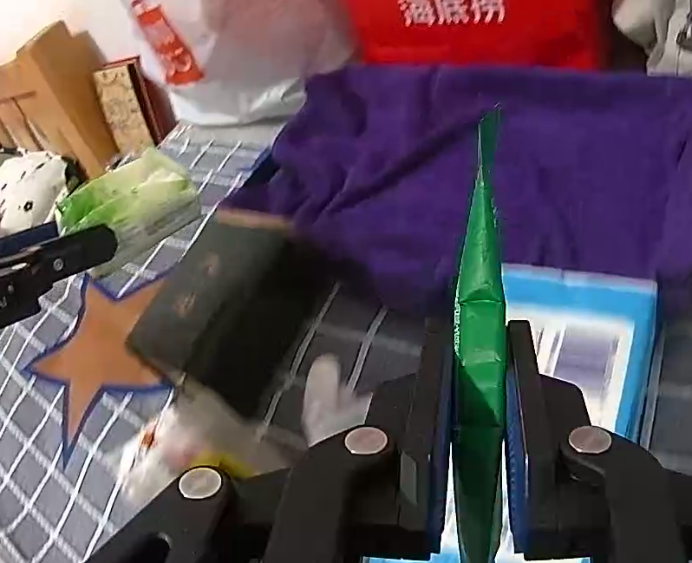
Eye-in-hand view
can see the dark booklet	true
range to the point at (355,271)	34cm
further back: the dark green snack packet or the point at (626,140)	the point at (626,140)
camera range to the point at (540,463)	8cm
